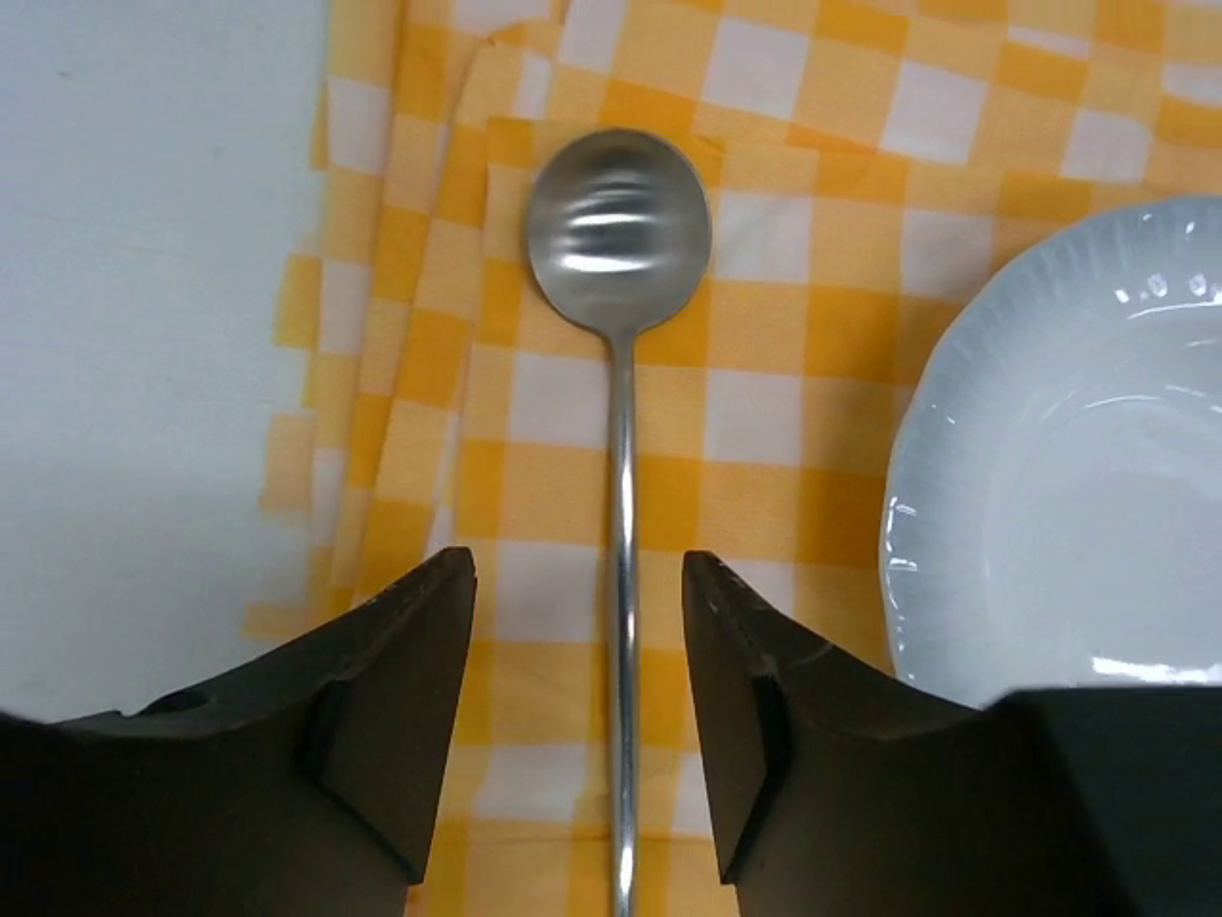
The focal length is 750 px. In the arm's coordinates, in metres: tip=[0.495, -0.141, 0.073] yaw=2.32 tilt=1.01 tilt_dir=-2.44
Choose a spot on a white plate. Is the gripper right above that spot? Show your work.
White plate: pixel (1051, 553)
Spot straight below the gripper: (579, 551)
Gap right in the image ≈ 0.125 m
Gap up in the image ≈ -0.001 m
Image right, in the arm's axes = (cos(yaw), sin(yaw)) = (cos(2.32), sin(2.32)) = (-0.681, 0.732)
Image up, in the arm's axes = (-sin(yaw), cos(yaw)) = (-0.732, -0.681)
Move = gap right × image right + gap up × image up = 0.125 × (-0.681, 0.732) + (-0.001) × (-0.732, -0.681) = (-0.084, 0.092) m
New position = tip + move = (0.495, -0.141) + (-0.084, 0.092) = (0.411, -0.049) m
Distance to move = √((-0.084)² + 0.092²) = 0.125 m
Lined up (within 0.02 m)? 0.125 ≥ 0.02, so no
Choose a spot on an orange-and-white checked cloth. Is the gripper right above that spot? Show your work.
Orange-and-white checked cloth: pixel (884, 148)
Spot straight below the gripper: (579, 551)
Gap right in the image ≈ 0.081 m
Gap up in the image ≈ 0.108 m
Image right, in the arm's axes = (cos(yaw), sin(yaw)) = (cos(2.32), sin(2.32)) = (-0.681, 0.732)
Image up, in the arm's axes = (-sin(yaw), cos(yaw)) = (-0.732, -0.681)
Move = gap right × image right + gap up × image up = 0.081 × (-0.681, 0.732) + 0.108 × (-0.732, -0.681) = (-0.134, -0.014) m
New position = tip + move = (0.495, -0.141) + (-0.134, -0.014) = (0.361, -0.155) m
Distance to move = √((-0.134)² + (-0.014)²) = 0.135 m
Lined up (within 0.02 m)? 0.135 ≥ 0.02, so no
